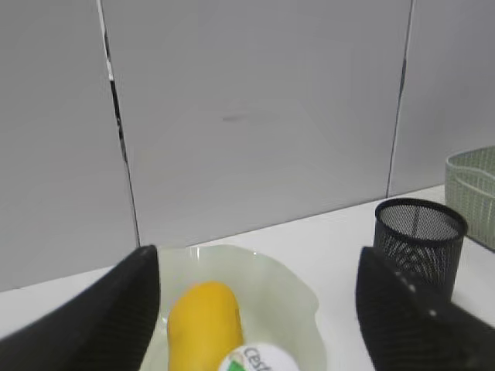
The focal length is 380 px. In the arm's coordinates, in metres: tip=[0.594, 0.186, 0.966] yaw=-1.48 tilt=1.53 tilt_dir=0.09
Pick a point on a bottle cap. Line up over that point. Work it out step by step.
Bottle cap: pixel (259, 360)
Spot straight below the gripper: (253, 366)
Error right in the picture ≈ 0.002 m
Error up in the picture ≈ 0.003 m
Picture right, in the arm's axes = (cos(yaw), sin(yaw)) = (cos(-1.48), sin(-1.48)) = (0.091, -0.996)
Picture up, in the arm's axes = (-sin(yaw), cos(yaw)) = (0.996, 0.091)
Move = error right * picture right + error up * picture up = 0.002 * (0.091, -0.996) + 0.003 * (0.996, 0.091) = (0.003, -0.002) m
Target = tip + move = (0.594, 0.186) + (0.003, -0.002) = (0.597, 0.184) m
Length of the move = sqrt(0.003^2 + (-0.002)^2) = 0.004 m
Already lined up (within 0.02 m)? 0.004 < 0.02, so yes
